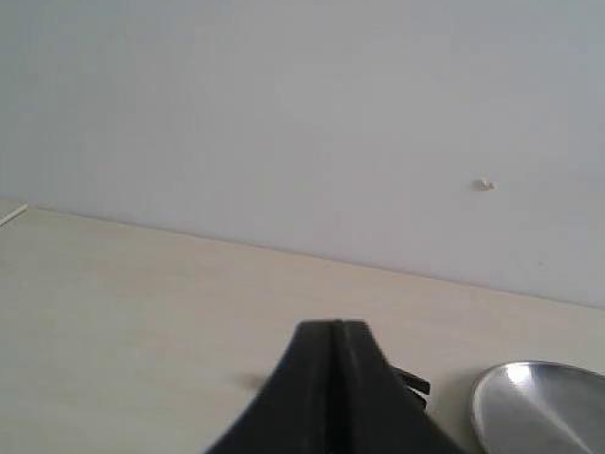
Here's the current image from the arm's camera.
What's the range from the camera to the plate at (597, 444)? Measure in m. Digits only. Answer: 0.476
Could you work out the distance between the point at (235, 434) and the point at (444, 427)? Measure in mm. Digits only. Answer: 429
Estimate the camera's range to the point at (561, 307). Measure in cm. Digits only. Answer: 69.4
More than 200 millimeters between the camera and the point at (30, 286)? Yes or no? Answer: Yes
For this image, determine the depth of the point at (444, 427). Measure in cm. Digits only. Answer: 47.0
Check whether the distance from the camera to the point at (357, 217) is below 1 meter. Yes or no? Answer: Yes
